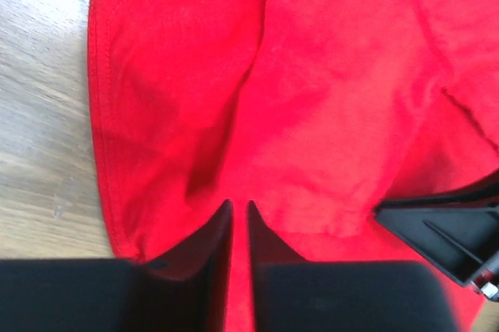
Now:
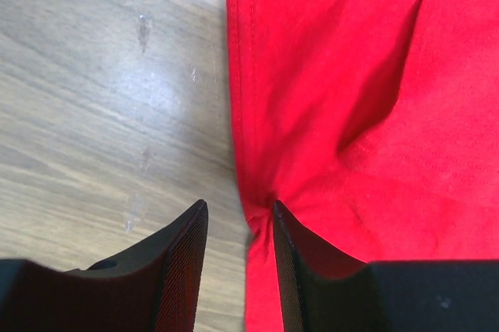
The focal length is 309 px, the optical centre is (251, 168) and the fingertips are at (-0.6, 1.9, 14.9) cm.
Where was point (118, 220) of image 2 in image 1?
[47, 206]
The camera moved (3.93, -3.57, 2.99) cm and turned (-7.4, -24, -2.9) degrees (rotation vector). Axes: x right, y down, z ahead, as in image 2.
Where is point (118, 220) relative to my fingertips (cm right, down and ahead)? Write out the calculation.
In image 1: (47, 206)
Lens distortion: small
Corrected for the turn = (47, 206) rotated by (7.4, 24, 2.9) degrees = (200, 157)
Shift in x = 200 - 118 = 82 px
Pixels from centre = 200 - 251 = -51 px
Depth = (focal length · move right - pixels from centre · move ahead) / shift = (309 · 3.93 - (-51) · 2.99) / 82 = (1214.37 - (-152.49)) / 82 = 1366.86 / 82 = 16.7 cm
Right of the camera = (x - centre x) · depth / focal length = (118 - 251) · 16.7 / 309 = -7.2 cm
Down from the camera = (y - centre y) · depth / focal length = (220 - 168) · 16.7 / 309 = 2.8 cm
From the fingertips = (right, down, depth) - fingertips = (-7.2, 2.8, 16.7) - (-0.6, 1.9, 14.9) = (-6.6, 0.9, 1.8) cm
Between the fingers? no
